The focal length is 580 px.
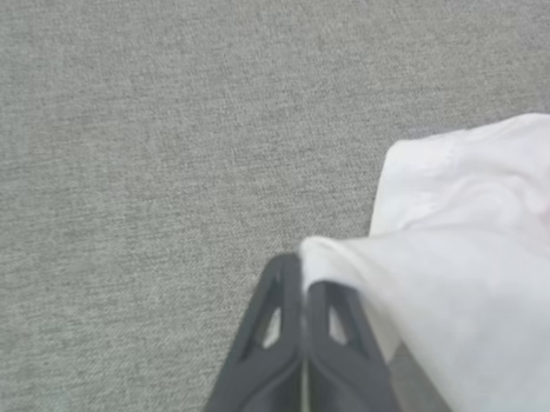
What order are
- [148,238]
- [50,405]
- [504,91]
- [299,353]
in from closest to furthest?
[299,353]
[50,405]
[148,238]
[504,91]

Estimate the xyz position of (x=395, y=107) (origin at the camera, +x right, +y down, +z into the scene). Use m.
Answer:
(0.044, -0.036, 0.208)

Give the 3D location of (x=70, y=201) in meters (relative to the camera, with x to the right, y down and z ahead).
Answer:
(-0.064, -0.001, 0.188)

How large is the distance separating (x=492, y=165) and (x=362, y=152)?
0.149ft

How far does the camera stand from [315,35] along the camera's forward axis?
231mm

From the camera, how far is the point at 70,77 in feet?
0.720

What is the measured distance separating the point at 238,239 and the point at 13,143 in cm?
8.5

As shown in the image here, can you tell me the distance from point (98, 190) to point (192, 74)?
0.192 feet

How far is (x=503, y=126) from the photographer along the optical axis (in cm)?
18.3

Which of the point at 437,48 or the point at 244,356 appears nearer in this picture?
the point at 244,356

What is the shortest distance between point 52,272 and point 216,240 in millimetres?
48

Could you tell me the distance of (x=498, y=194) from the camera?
0.536ft

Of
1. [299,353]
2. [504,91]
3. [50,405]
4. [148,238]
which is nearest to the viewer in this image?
[299,353]

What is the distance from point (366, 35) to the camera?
0.231 m

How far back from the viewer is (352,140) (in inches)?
7.89

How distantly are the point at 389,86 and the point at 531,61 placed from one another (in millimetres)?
60

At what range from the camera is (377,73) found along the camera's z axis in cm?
21.8

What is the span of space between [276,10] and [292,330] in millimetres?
186

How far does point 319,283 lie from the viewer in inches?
3.60

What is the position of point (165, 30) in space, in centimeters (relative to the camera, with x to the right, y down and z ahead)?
(-4.2, -7.0, 23.4)

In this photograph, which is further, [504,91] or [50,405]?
[504,91]

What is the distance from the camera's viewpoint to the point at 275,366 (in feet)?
0.252

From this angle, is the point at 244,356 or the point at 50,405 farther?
the point at 50,405
